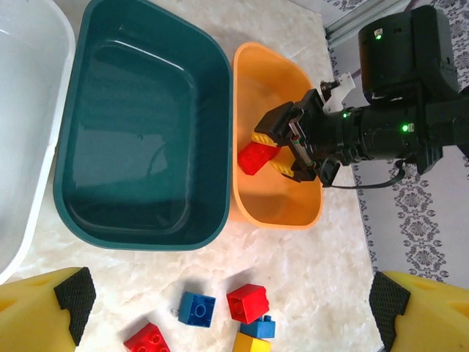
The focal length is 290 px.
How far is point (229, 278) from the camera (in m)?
0.37
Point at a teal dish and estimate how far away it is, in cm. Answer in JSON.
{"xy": [138, 133], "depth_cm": 32.7}
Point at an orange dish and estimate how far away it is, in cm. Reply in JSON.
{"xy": [277, 208], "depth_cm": 44.3}
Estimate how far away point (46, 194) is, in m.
0.26
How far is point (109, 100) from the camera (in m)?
0.31
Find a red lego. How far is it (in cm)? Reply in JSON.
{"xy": [253, 158], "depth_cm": 38.7}
